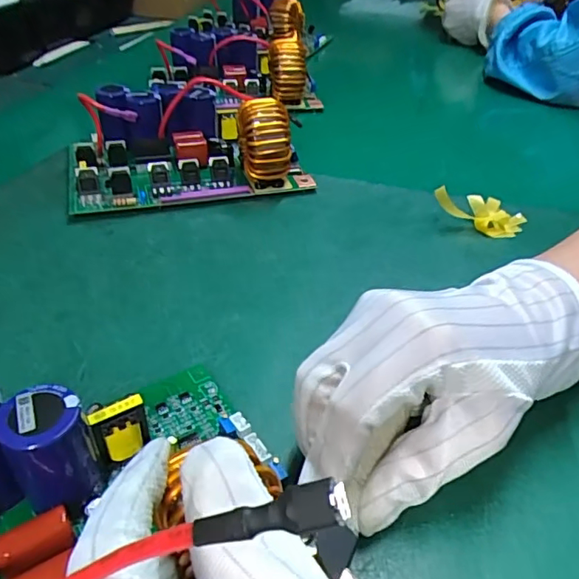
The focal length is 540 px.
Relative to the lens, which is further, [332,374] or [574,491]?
[574,491]

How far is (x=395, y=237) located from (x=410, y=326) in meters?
0.206

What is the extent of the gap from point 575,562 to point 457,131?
0.712 m

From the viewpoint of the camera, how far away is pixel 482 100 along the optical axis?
0.712 meters

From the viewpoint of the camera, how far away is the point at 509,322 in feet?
0.733

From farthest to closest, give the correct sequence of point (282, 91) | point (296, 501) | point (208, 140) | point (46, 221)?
point (282, 91) > point (208, 140) > point (46, 221) > point (296, 501)

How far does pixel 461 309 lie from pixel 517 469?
0.291 ft

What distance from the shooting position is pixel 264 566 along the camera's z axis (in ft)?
0.429

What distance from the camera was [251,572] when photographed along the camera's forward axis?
12.9 cm

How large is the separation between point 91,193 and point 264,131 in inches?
5.47

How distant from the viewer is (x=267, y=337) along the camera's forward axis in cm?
31.5

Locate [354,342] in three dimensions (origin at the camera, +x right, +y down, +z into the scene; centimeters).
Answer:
(2.6, 2.1, 21.6)

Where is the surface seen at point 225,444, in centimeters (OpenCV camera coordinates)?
(-1.9, 4.6, 15.9)

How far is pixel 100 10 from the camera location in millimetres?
830

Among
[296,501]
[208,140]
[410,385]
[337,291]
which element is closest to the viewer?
[296,501]

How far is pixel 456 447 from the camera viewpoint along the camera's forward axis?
8.32 inches

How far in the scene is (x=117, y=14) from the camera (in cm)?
84.9

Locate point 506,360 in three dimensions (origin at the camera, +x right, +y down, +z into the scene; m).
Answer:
(0.085, 0.028, 0.212)

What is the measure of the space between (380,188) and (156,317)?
0.749 ft

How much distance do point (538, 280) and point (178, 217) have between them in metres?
0.266

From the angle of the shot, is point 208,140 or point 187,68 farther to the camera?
point 187,68

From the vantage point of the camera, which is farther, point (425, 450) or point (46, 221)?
point (46, 221)

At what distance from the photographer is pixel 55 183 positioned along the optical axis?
0.435 meters
